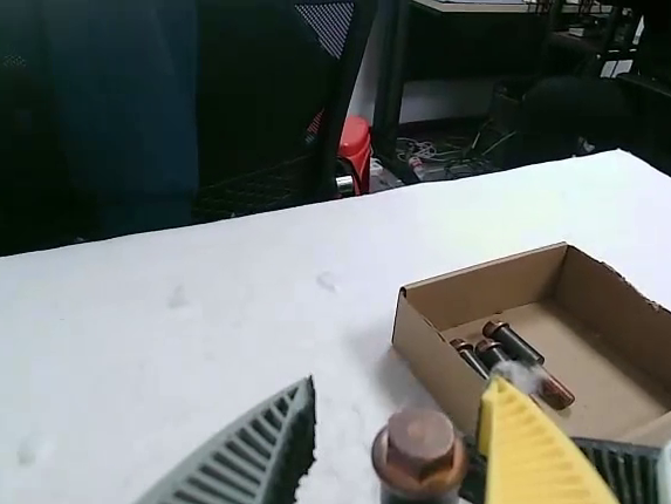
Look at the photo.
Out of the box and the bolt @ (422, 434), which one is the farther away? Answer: The box.
